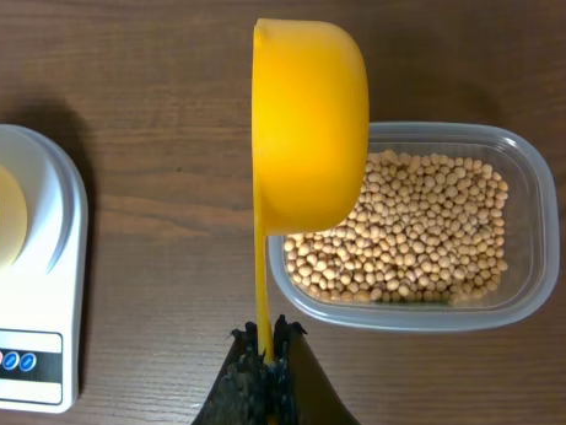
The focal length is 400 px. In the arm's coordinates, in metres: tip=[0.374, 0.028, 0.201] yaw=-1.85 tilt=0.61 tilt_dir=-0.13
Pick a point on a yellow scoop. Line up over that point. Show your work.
Yellow scoop: pixel (307, 123)
Going straight down, the gripper lands at: (287, 313)
Gap right in the image: about 0.013 m
Gap up in the image: about 0.060 m
Image right, in the arm's axes = (cos(yaw), sin(yaw)) = (cos(-1.85), sin(-1.85)) = (-0.276, -0.961)
Image up, in the arm's axes = (-sin(yaw), cos(yaw)) = (0.961, -0.276)
Move = gap right * image right + gap up * image up = 0.013 * (-0.276, -0.961) + 0.060 * (0.961, -0.276) = (0.054, -0.029) m
Target = tip + move = (0.374, 0.028) + (0.054, -0.029) = (0.428, -0.001) m
Distance to move = sqrt(0.054^2 + (-0.029)^2) = 0.061 m
Lined up to begin with (within 0.02 m)? 0.061 >= 0.02, so no
